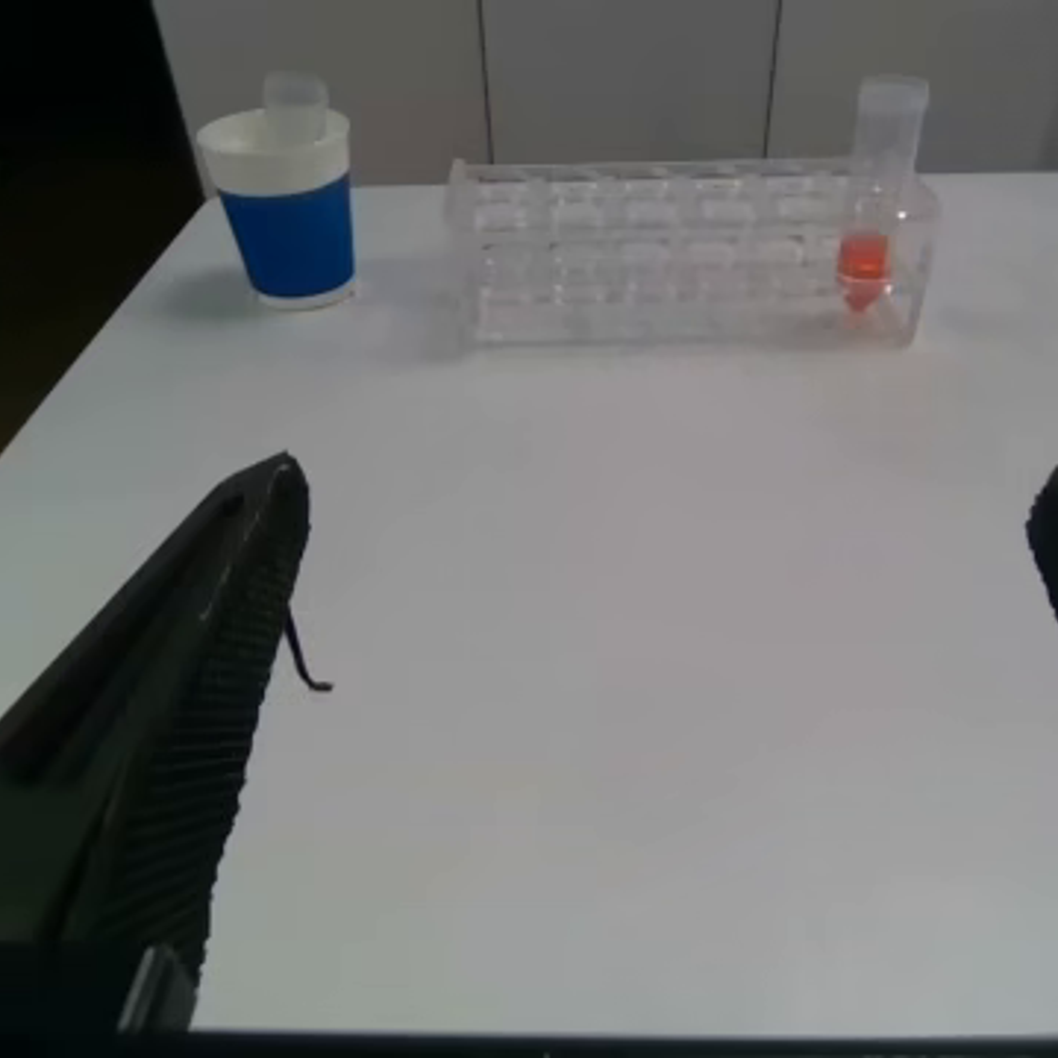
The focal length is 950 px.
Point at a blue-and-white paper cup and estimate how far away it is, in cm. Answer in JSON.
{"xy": [280, 180], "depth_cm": 47.8}
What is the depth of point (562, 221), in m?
0.458
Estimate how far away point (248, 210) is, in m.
0.491
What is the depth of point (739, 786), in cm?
28.8
